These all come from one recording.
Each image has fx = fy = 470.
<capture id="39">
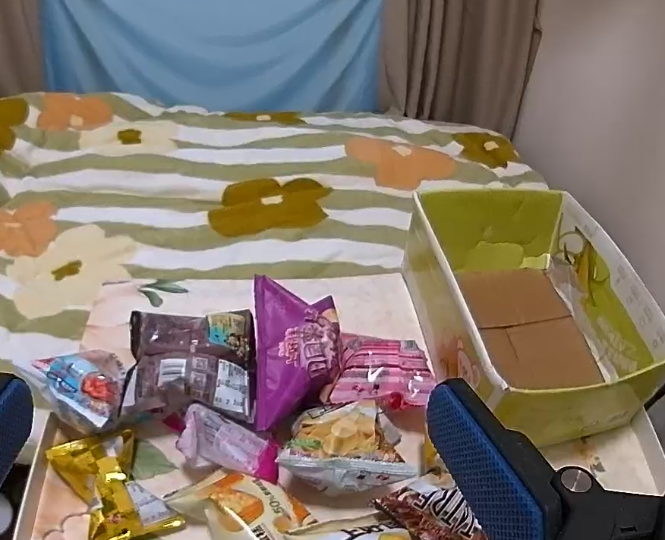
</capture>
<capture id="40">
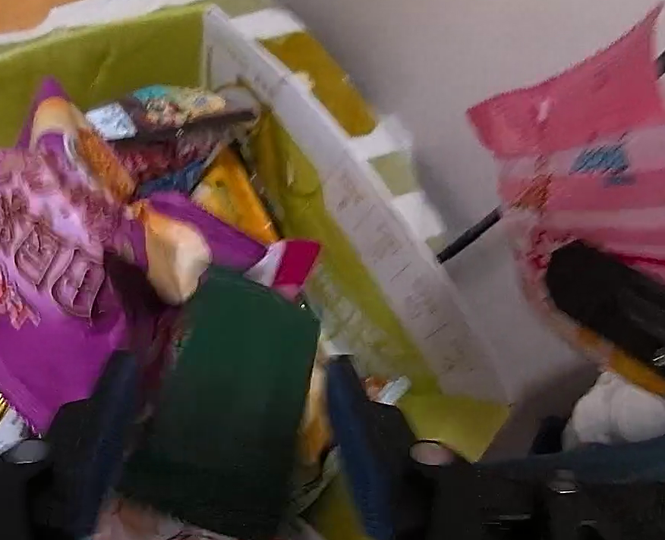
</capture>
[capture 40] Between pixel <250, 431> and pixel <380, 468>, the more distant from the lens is pixel <250, 431>.
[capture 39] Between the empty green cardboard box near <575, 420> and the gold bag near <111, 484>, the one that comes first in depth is the gold bag.
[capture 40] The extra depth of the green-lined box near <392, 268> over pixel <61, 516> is 18.5 centimetres.
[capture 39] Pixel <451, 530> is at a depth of 33.2 centimetres.
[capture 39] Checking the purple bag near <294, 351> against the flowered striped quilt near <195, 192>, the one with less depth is the purple bag.
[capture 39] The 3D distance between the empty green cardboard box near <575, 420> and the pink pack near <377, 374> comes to 21.2 centimetres.
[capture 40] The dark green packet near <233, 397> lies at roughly 11.3 centimetres from the camera.
